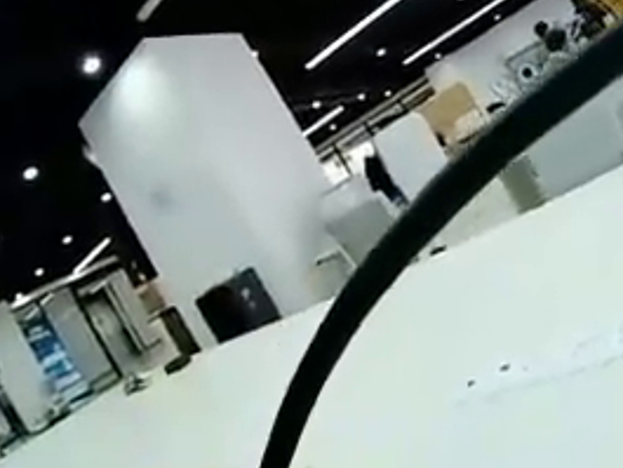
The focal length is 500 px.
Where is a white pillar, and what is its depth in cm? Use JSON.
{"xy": [208, 163], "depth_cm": 292.9}
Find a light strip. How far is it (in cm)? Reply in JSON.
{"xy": [353, 34], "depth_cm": 463.8}
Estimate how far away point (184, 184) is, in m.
3.09
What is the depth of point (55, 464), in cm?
98.0
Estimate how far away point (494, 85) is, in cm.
465.9
